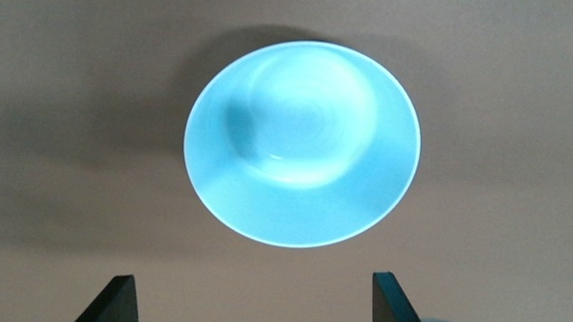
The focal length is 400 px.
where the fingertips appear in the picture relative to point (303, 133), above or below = below
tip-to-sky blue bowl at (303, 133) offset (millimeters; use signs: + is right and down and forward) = [25, -51, 88]
